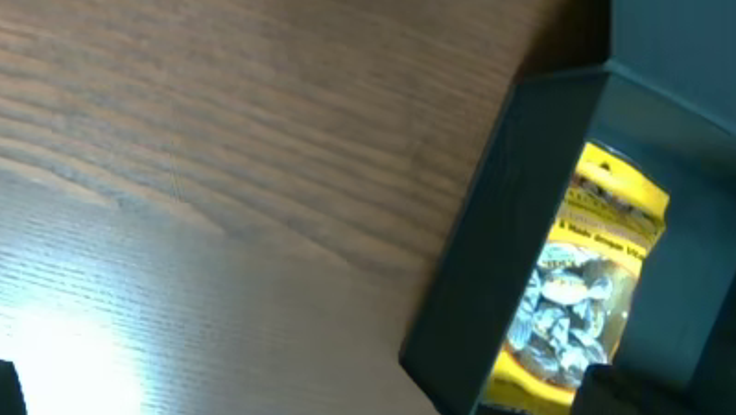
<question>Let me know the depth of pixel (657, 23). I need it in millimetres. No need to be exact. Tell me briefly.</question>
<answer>Roughly 329 millimeters.</answer>
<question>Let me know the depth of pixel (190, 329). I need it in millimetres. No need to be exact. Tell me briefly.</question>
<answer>Roughly 328 millimeters.</answer>
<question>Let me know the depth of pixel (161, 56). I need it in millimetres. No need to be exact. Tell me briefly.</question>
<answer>Roughly 304 millimeters.</answer>
